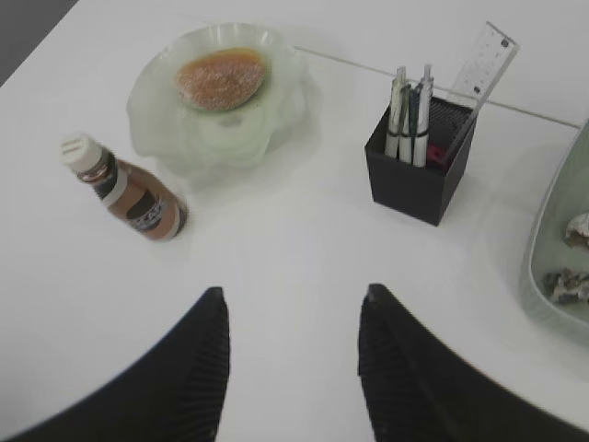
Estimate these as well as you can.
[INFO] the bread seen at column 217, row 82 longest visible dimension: 109 mm
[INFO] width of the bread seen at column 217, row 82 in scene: 67 mm
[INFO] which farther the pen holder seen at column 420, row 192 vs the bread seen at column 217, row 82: The bread
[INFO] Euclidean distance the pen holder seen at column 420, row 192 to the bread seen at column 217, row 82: 277 mm
